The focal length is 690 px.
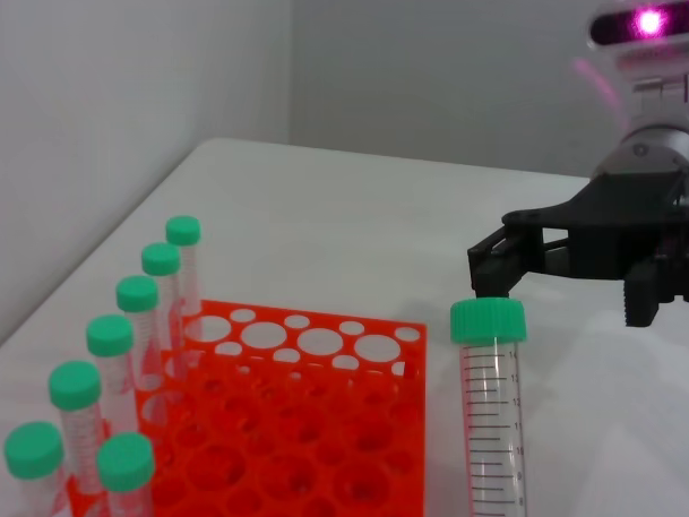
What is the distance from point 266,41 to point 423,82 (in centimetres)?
28.4

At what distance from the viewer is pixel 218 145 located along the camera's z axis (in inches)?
33.14

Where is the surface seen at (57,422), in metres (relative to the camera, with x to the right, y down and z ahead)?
(-0.181, 0.103, 0.435)

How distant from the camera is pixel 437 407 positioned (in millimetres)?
469

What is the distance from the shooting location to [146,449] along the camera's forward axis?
0.865ft

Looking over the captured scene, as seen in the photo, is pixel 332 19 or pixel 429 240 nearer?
pixel 429 240

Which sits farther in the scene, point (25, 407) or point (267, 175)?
point (267, 175)

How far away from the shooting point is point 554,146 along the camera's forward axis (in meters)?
1.204

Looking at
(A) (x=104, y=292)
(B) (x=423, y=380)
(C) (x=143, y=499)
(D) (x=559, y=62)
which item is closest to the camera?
(C) (x=143, y=499)

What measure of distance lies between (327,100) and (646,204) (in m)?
0.917

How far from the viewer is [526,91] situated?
45.78 inches

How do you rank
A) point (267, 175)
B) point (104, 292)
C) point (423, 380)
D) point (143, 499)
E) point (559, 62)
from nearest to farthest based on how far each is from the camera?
point (143, 499), point (423, 380), point (104, 292), point (267, 175), point (559, 62)

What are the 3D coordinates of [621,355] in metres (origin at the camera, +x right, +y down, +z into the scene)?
(0.210, 0.074, 0.531)

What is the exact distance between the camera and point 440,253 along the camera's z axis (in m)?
0.647

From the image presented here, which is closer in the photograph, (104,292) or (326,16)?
(104,292)

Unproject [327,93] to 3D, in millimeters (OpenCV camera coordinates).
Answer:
(-30, -290, 1210)

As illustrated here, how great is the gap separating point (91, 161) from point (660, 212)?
0.470 meters

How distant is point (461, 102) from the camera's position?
118.6 cm

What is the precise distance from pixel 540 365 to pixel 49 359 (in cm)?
35.3

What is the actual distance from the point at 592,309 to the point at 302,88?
768mm

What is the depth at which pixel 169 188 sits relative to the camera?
732 mm

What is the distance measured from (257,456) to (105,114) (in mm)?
398

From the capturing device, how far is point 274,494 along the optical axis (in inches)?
13.25
